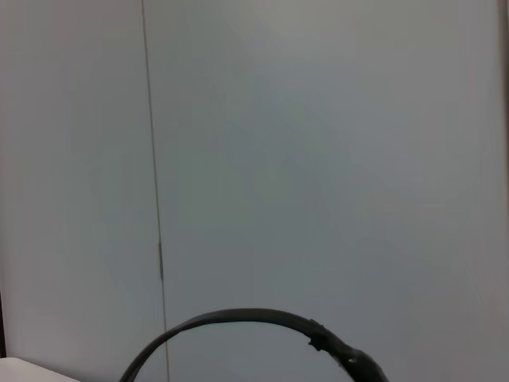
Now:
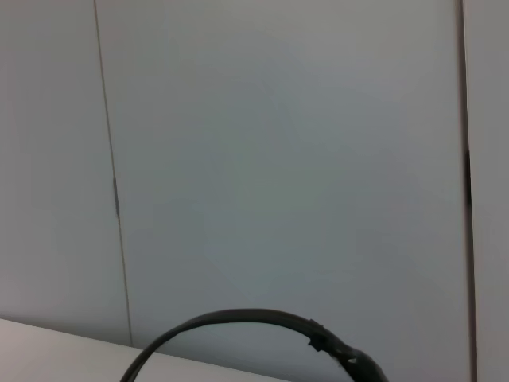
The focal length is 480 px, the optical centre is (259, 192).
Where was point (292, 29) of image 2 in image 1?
[334, 111]
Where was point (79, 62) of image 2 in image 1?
[132, 131]
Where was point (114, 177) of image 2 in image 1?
[159, 242]
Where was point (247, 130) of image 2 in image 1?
[288, 206]
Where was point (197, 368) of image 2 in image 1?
out of view
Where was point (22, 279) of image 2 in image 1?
[71, 333]
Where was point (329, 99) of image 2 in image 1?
[371, 182]
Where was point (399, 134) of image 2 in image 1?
[445, 223]
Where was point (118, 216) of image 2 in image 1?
[161, 280]
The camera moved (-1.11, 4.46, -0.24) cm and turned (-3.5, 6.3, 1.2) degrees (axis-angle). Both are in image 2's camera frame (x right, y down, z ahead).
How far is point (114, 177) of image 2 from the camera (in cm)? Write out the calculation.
Same point in image 1: (159, 242)
Lens distortion: small
Corrected for the turn = (159, 242) rotated by (3.5, -6.3, -1.2) degrees = (104, 216)
Shift in y = 216 - 177 = 39 px
Pixels from centre = 216 - 192 = 24 px
Depth = (focal length × move down - pixels from centre × move ahead) / shift = (480 × 4.46 - 24 × (-0.24)) / 39 = (2140.8 - (-5.76)) / 39 = 2146.56 / 39 = 55.0 cm
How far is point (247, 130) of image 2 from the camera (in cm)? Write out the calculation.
Same point in image 1: (288, 206)
Lens distortion: small
Corrected for the turn = (288, 206) rotated by (3.5, -6.3, -1.2) degrees = (235, 177)
Shift in y = 177 - 130 = 47 px
Pixels from centre = 177 - 192 = -15 px
Depth = (focal length × move down - pixels from centre × move ahead) / shift = (480 × 4.46 - (-15) × (-0.24)) / 47 = (2140.8 - 3.6) / 47 = 2137.2 / 47 = 45.5 cm
